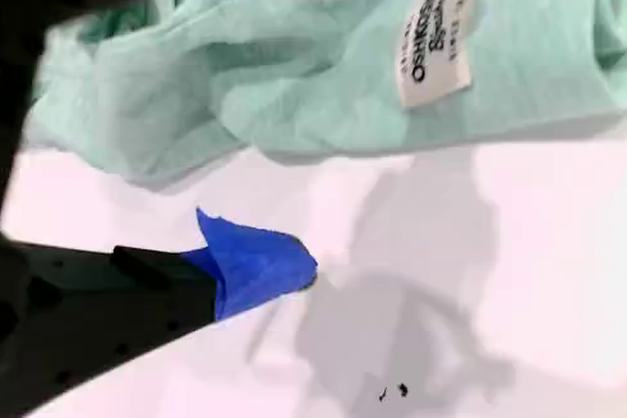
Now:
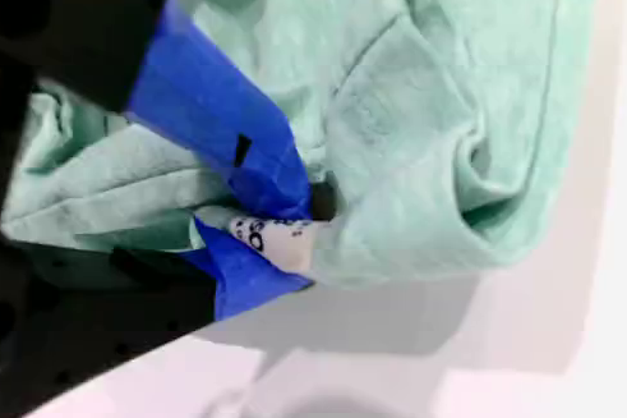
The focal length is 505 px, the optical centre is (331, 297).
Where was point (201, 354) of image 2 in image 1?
[328, 209]
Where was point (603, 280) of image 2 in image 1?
out of view
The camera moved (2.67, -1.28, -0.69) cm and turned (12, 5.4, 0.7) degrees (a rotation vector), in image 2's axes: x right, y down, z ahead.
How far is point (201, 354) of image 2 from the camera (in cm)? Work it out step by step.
In image 1: (328, 209)
Lens distortion: small
Corrected for the turn = (328, 209) rotated by (-12, -5.4, -0.7) degrees = (280, 316)
Shift in x = 280 - 201 = 79 px
Pixels from centre = 280 - 331 = -51 px
Depth = (focal length × move right - pixels from centre × move ahead) / shift = (505 × 2.67 - (-51) × (-0.69)) / 79 = (1348.35 - 35.19) / 79 = 1313.16 / 79 = 16.6 cm
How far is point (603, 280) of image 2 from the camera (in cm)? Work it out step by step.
In image 1: out of view, so can't triangulate
Depth ≈ 10.4 cm
